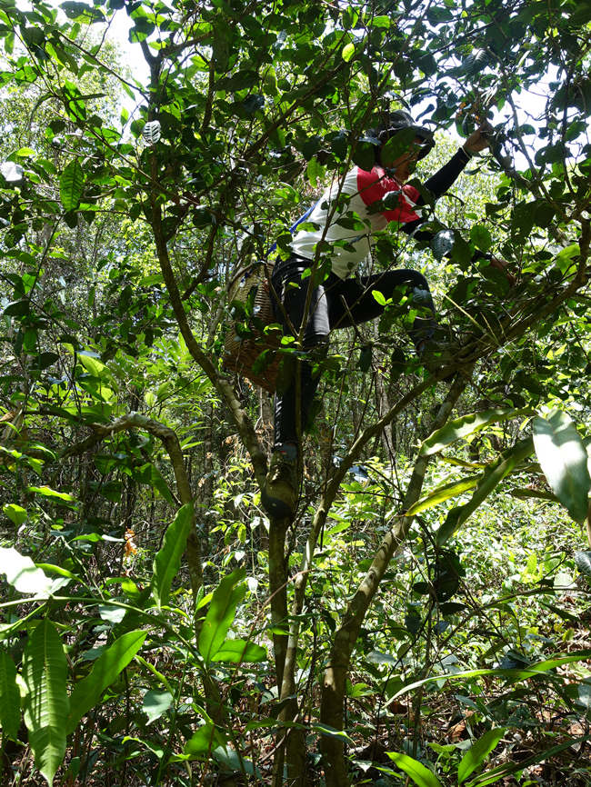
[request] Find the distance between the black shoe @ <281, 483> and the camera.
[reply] It's about 3.022 meters away.
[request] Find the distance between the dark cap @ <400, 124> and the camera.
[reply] It's about 3.186 meters away.
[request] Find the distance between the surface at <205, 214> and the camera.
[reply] It's about 2.843 meters away.
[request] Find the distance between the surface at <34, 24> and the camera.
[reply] It's about 2.599 meters away.
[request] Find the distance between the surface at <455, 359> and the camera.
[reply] It's about 2.701 meters away.
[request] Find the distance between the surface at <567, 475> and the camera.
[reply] It's about 1.634 meters away.
